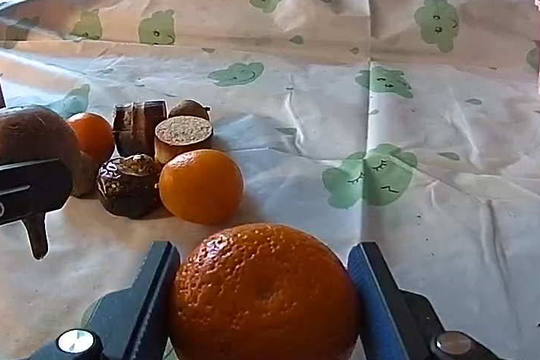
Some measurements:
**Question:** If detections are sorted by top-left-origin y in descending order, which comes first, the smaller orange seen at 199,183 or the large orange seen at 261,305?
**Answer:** the large orange

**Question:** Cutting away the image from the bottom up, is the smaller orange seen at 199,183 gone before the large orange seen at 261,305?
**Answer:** no

